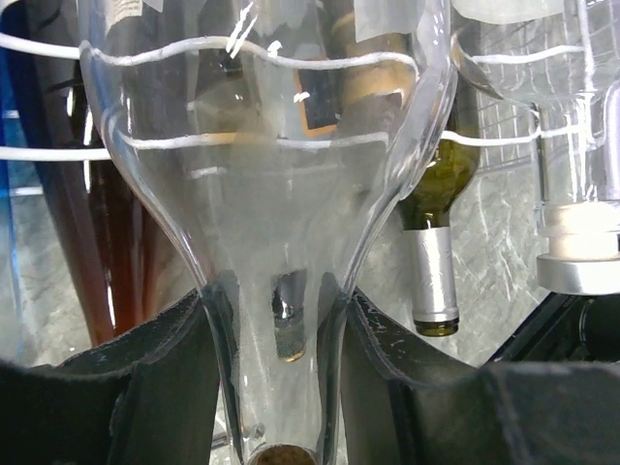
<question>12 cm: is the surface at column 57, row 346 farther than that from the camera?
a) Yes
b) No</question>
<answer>a</answer>
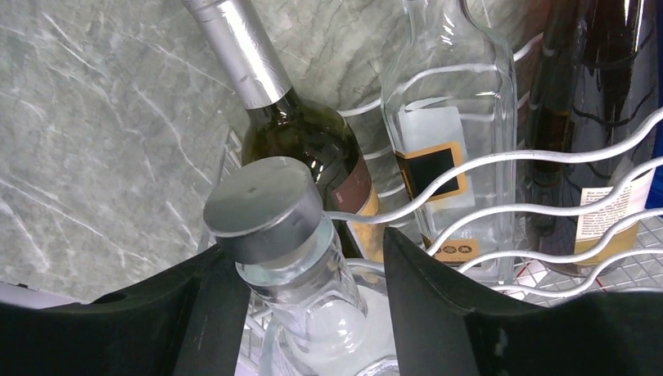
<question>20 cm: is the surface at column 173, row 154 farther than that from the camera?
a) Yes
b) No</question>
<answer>a</answer>
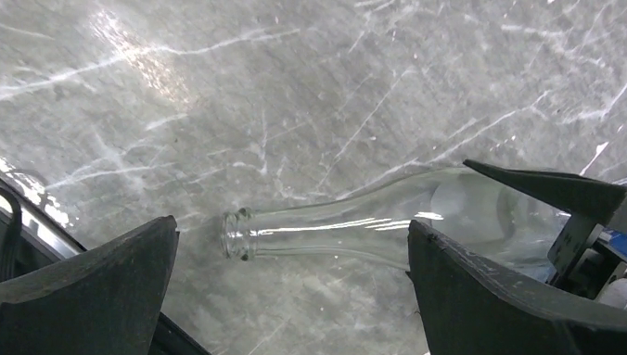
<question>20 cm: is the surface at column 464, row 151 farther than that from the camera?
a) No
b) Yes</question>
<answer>b</answer>
